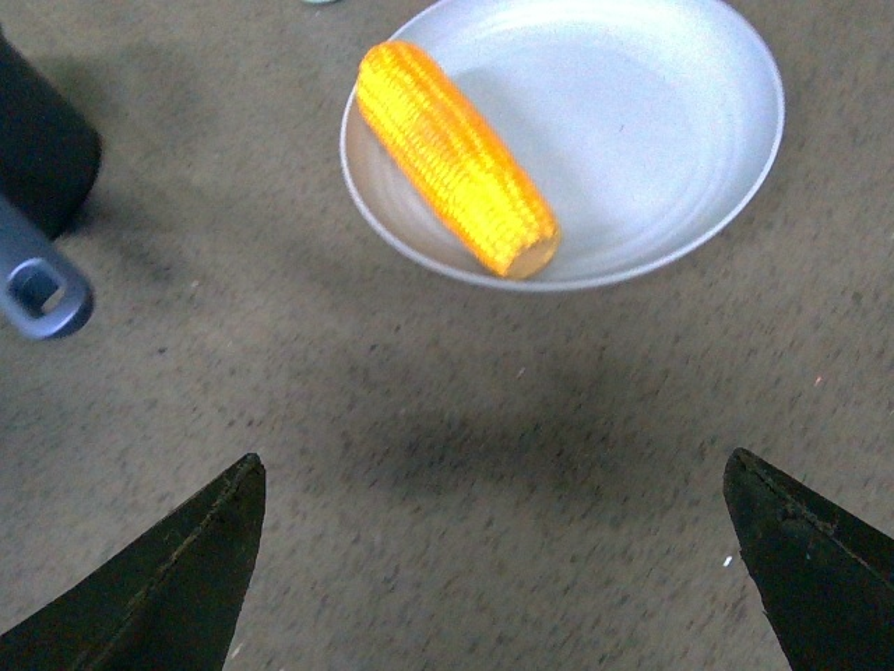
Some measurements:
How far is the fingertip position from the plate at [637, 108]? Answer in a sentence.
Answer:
The gap between the jaw tips and the plate at [637, 108] is about 28 cm.
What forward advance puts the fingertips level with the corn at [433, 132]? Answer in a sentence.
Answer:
The forward offset of the corn at [433, 132] from the gripper's fingertips along the gripper's axis is 20 cm.
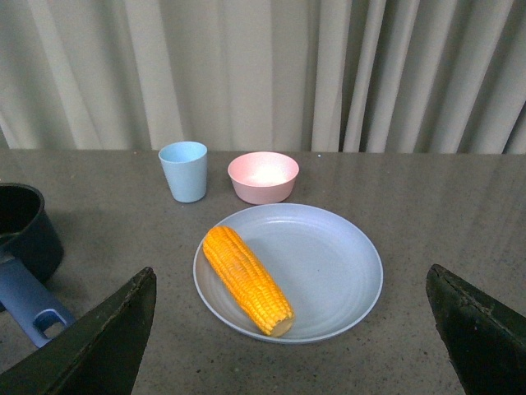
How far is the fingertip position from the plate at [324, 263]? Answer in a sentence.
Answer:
The gap between the jaw tips and the plate at [324, 263] is about 34 cm.
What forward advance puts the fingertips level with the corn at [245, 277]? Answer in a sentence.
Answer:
The forward offset of the corn at [245, 277] from the gripper's fingertips along the gripper's axis is 18 cm.
